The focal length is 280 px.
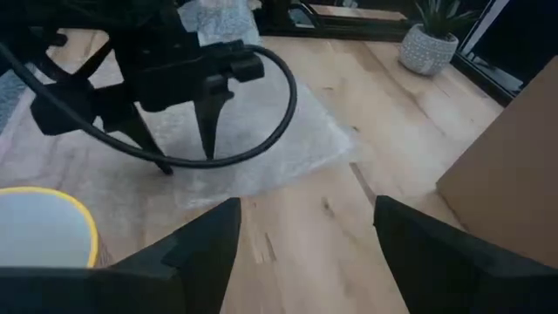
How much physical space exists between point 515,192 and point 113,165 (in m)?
0.374

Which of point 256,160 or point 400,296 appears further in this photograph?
point 256,160

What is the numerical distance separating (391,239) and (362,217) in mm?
207

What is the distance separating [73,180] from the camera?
0.871 ft

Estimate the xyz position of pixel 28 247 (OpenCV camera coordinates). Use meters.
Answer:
(-0.117, 0.042, 0.130)

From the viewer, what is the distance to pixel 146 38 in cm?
19.5

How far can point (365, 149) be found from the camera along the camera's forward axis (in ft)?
1.198

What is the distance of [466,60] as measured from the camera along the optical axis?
0.574 m

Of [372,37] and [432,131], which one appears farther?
[372,37]

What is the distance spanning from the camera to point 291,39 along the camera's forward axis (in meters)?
0.554

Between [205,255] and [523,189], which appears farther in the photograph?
[523,189]

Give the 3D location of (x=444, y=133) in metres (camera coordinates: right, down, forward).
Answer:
(0.246, -0.038, 0.420)

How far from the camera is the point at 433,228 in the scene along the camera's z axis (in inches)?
2.99

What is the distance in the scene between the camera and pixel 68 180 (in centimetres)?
26.5

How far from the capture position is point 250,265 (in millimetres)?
237

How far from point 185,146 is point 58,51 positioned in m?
0.275

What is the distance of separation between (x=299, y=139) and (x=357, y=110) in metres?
0.124

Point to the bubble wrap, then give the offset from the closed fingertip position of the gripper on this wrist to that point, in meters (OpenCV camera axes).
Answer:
[283, 160], offset (-0.006, -0.015, 0.219)
